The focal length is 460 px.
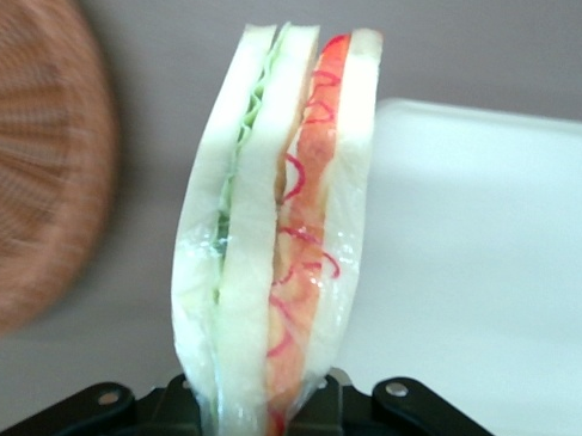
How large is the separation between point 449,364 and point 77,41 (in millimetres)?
336

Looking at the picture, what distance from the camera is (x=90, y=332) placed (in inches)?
13.94

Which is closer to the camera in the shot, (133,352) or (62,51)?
(62,51)

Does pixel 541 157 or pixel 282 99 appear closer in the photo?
pixel 282 99

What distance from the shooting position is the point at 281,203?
0.123 meters

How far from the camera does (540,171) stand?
0.319 meters

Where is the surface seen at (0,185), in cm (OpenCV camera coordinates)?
(-19.6, -2.2, 31.2)

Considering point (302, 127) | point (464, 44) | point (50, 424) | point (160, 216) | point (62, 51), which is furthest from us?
point (160, 216)

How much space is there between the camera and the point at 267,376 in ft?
0.369

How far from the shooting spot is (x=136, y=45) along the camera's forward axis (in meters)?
0.298

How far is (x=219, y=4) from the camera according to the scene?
0.293 m

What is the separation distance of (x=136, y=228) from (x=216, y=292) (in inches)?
9.12

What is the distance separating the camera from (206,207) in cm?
12.4

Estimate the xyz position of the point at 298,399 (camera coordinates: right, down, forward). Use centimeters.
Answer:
(0.2, 4.4, 11.4)

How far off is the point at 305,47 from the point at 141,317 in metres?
0.267

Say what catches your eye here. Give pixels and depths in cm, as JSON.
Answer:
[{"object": "sandwich", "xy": [273, 251], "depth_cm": 11.9}, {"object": "pale tray", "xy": [531, 287], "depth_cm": 34.2}]

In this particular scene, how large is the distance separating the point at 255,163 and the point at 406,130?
0.211 metres

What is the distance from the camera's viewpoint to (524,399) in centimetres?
36.7
